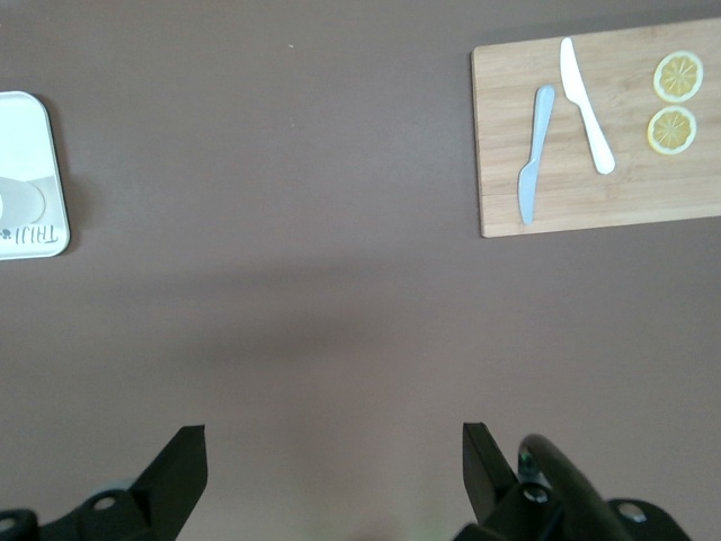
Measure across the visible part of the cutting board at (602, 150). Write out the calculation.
Real span ≈ 23.9 cm
Edges: (592, 34), (610, 226)
Span in pixels = sqrt((610 - 592)^2 + (226 - 34)^2) = 193 px
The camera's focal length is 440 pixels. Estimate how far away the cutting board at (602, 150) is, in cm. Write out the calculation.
Distance = focal length * real span / span in pixels = 440 * 23.9 / 193 = 54.5 cm
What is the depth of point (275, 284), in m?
0.610
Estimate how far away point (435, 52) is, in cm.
55.1
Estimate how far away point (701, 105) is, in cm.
53.9
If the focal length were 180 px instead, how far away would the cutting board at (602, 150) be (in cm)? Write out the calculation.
Distance = focal length * real span / span in pixels = 180 * 23.9 / 193 = 22.3 cm
